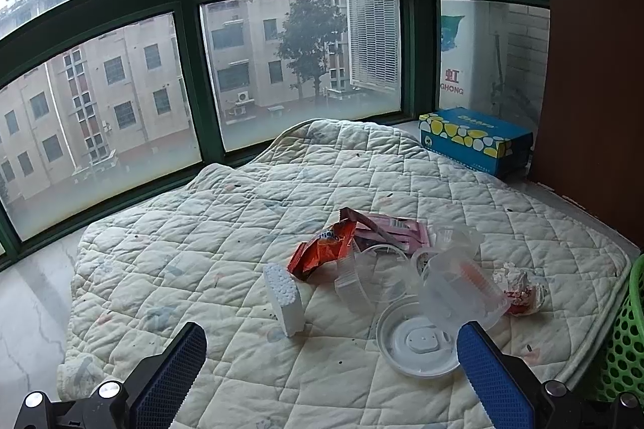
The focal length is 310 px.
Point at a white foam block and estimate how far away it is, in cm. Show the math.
Position in the image: (283, 294)
Opposite edges: (273, 263), (296, 333)
Apparent size = sqrt((296 - 273)^2 + (333 - 263)^2) = 74 px
Actual size ≈ 7.4 cm
Depth = focal length * actual size / apparent size = 310 * 7.4 / 74 = 31.0 cm
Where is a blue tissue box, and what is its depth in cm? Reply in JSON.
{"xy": [487, 144], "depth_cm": 51.9}
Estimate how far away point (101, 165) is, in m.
0.563
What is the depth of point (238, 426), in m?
0.234
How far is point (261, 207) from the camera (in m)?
0.525
